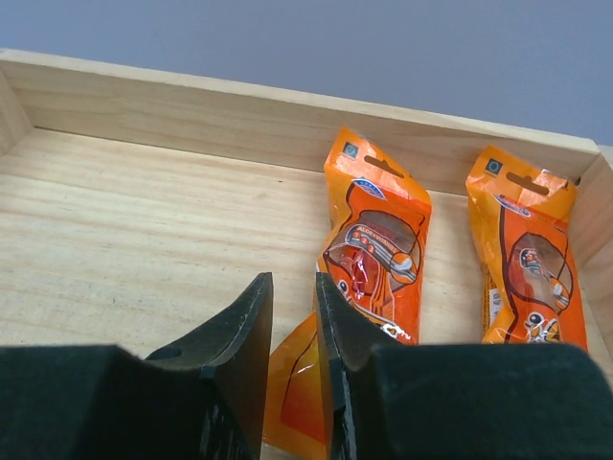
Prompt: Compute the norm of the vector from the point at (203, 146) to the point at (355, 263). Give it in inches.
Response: 5.7

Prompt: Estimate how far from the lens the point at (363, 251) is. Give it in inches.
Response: 7.0

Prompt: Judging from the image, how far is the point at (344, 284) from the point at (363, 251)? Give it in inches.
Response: 0.8

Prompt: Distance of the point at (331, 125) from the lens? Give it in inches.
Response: 9.1

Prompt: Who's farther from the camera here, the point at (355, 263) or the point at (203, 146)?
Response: point at (203, 146)

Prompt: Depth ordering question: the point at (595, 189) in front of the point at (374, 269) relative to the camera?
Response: Nope.

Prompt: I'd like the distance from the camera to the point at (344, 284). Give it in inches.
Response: 6.5

